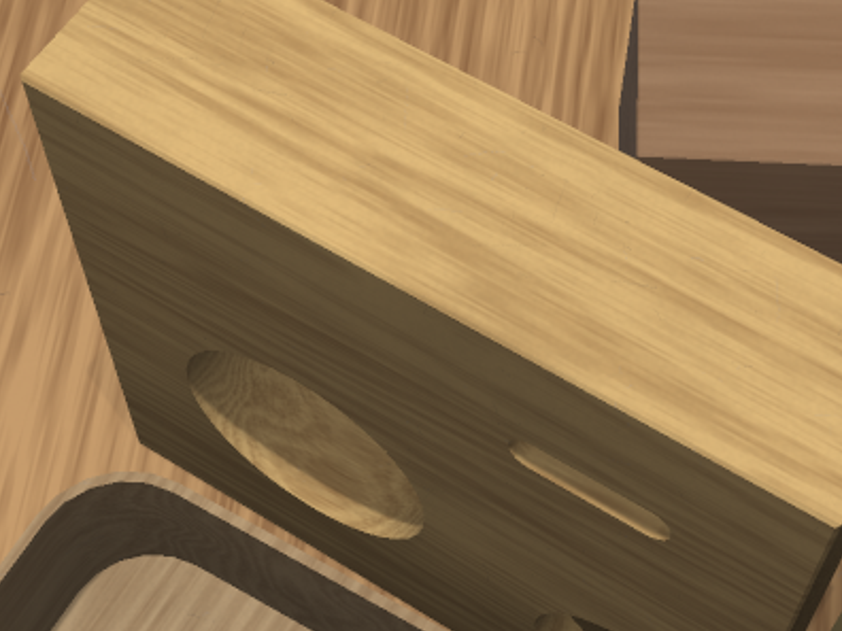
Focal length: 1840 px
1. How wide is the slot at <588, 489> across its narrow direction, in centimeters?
around 0.7 cm
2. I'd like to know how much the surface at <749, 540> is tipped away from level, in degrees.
around 90°
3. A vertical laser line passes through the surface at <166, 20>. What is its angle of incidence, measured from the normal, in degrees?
around 0°
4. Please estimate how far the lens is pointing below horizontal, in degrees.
around 60°
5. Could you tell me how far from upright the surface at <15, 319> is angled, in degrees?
around 90°
